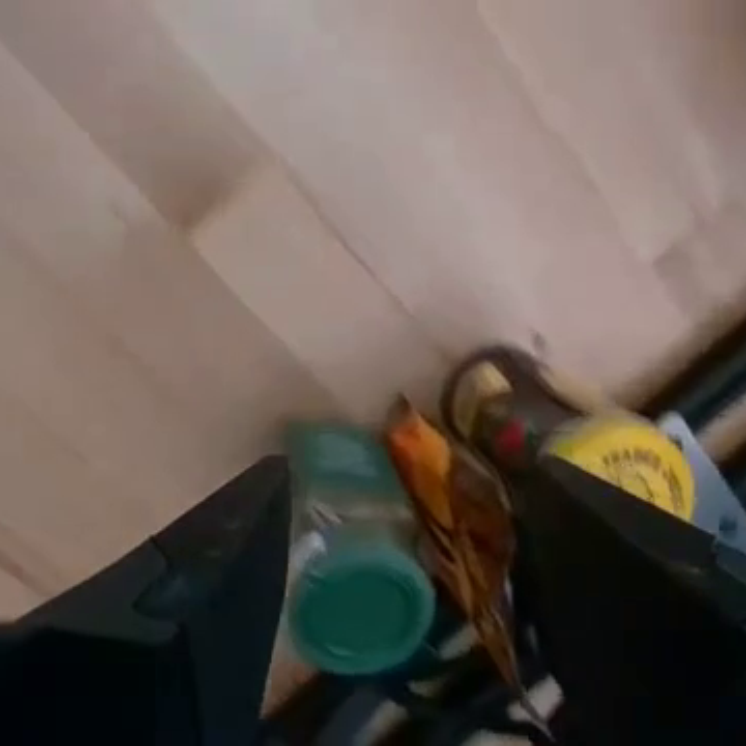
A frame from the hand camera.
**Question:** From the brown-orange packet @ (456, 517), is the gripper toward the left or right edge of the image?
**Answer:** left

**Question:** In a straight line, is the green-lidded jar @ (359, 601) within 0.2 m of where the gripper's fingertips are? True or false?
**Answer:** true

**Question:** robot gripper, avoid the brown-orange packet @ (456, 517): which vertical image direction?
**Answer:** up

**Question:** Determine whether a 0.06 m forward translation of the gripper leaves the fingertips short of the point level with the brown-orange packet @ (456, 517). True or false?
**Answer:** true

